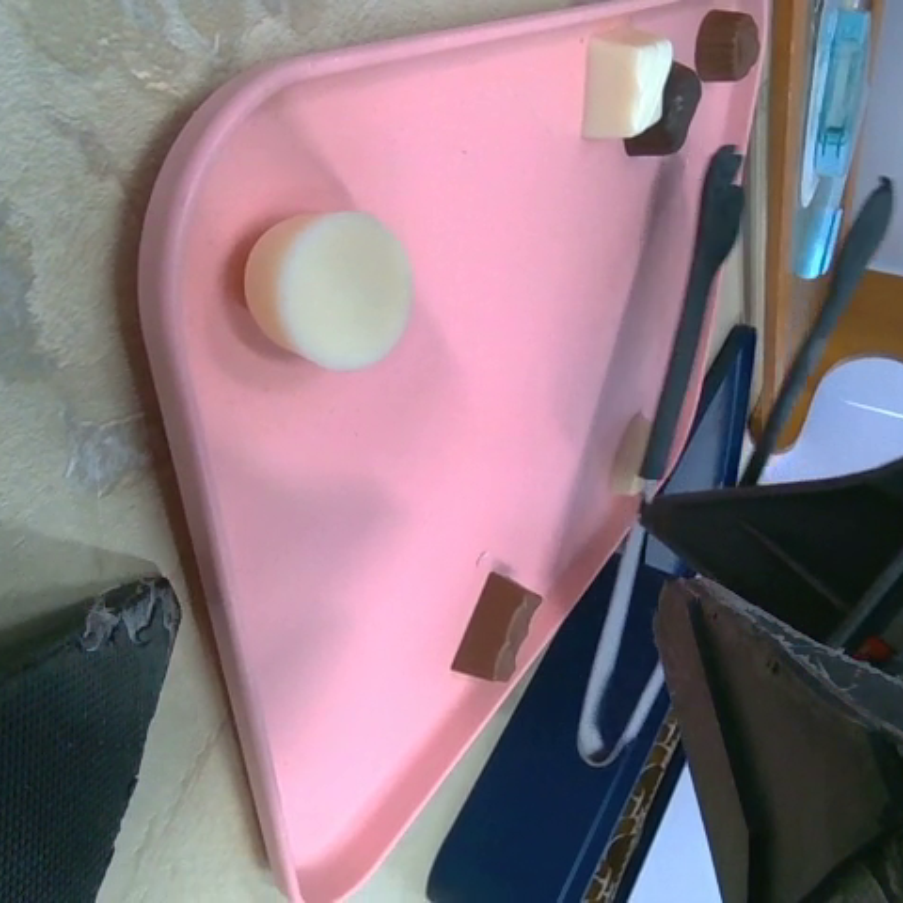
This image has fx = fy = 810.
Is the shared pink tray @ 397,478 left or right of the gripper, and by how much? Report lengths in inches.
left: 0.4 in
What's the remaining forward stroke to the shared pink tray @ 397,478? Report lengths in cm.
around 5.3 cm
